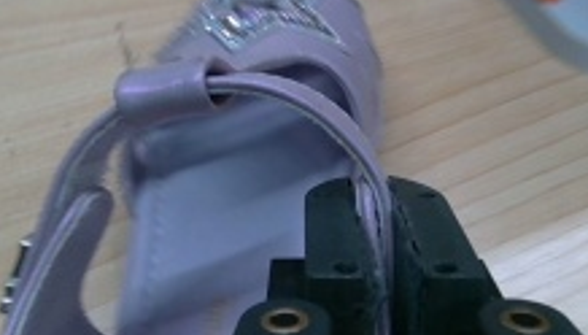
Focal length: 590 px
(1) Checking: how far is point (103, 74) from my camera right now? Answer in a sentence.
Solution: It's roughly 20.6 centimeters from the lens.
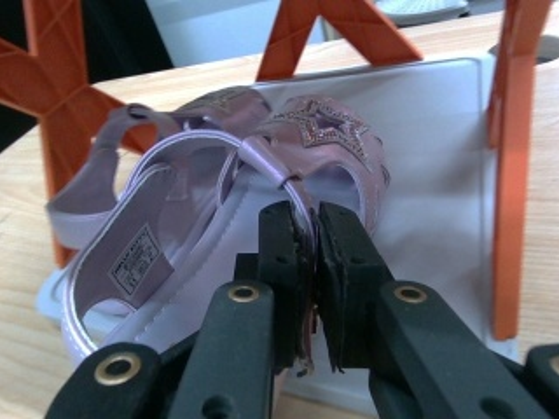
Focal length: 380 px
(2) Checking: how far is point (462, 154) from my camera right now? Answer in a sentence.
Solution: It's roughly 20.2 centimeters from the lens.
